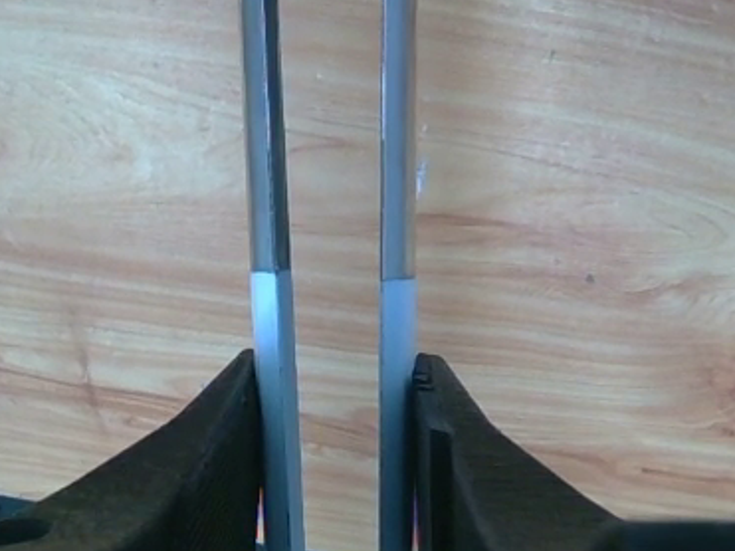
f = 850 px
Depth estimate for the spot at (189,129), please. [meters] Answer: The spot at (189,129) sits about 0.304 meters away.
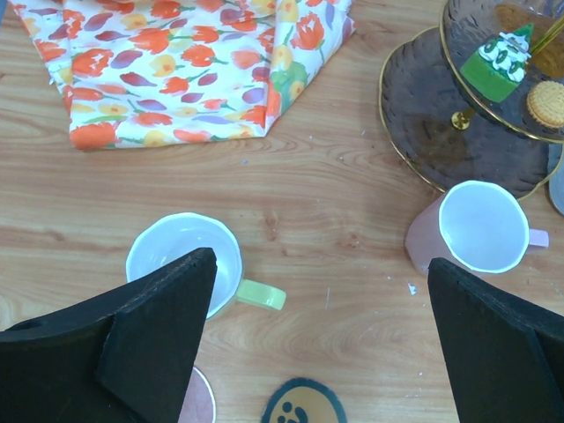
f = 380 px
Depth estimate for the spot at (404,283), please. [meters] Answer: The spot at (404,283) sits about 0.402 meters away.
